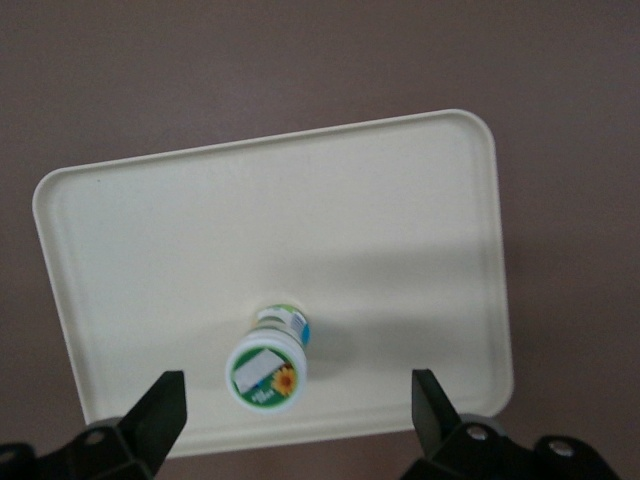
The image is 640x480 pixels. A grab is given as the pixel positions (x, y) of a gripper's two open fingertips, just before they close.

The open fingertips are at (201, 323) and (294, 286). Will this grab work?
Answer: No

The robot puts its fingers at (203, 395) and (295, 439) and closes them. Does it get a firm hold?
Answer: No

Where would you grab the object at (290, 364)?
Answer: [[221, 341], [320, 376]]

